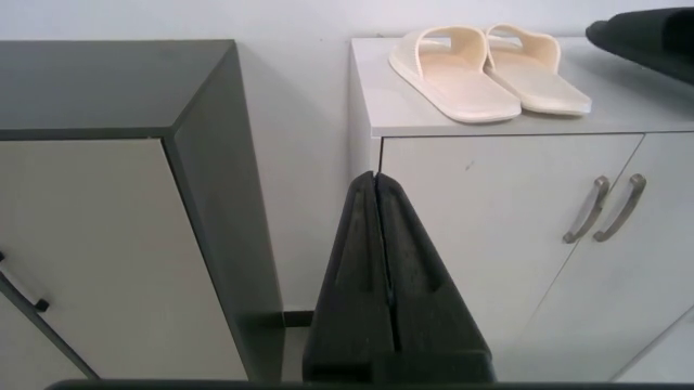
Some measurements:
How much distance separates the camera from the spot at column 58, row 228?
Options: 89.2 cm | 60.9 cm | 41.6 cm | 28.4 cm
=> 28.4 cm
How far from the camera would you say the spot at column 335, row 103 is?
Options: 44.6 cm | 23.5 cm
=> 44.6 cm
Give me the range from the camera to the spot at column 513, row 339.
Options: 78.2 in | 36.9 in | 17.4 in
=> 17.4 in
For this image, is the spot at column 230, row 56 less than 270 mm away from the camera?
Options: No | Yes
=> No
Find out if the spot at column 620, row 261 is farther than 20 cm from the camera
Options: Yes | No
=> Yes
